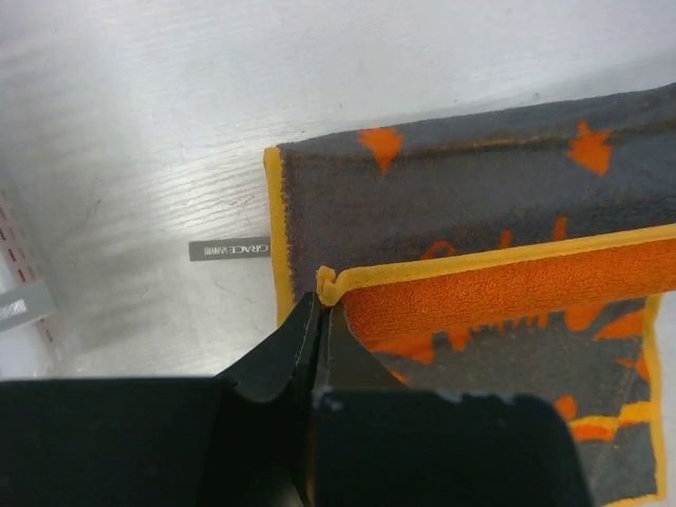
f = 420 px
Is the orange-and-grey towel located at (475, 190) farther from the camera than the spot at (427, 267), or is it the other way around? In terms of distance to the camera, between the orange-and-grey towel located at (475, 190) and the spot at (427, 267) the larger belongs to the orange-and-grey towel located at (475, 190).
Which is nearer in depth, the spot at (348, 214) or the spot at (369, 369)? Of the two, the spot at (348, 214) and the spot at (369, 369), the one nearest the camera is the spot at (369, 369).
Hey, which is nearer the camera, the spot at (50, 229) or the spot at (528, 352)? Of the spot at (528, 352) and the spot at (50, 229), the one nearer the lens is the spot at (50, 229).
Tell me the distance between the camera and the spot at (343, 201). The estimated depth of the spot at (343, 201) from the camera is 249 mm.
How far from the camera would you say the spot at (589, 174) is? The distance from the camera to the spot at (589, 174) is 260 mm.
